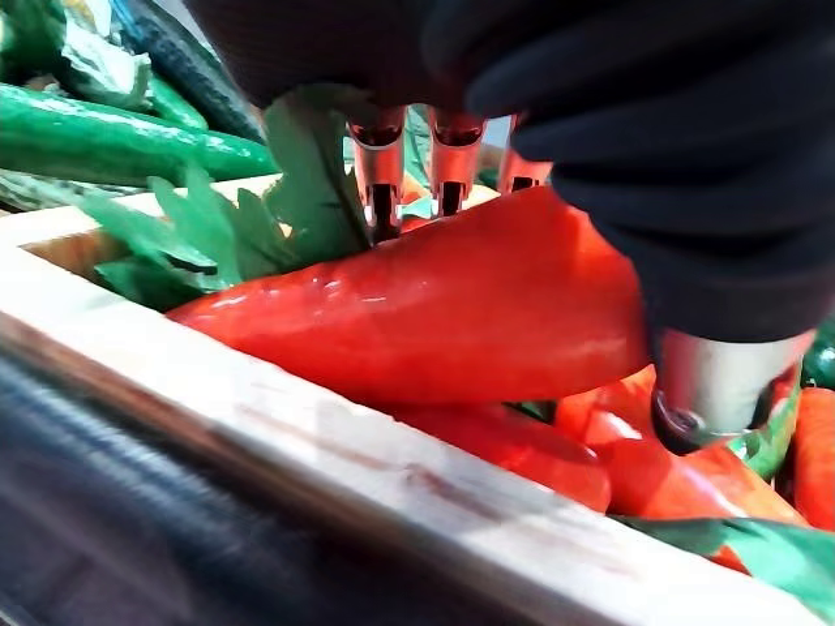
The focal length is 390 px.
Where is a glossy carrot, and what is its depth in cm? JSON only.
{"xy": [502, 300], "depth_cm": 10.7}
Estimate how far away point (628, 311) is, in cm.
9.9
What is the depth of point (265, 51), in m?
0.071
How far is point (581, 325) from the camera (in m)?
0.102
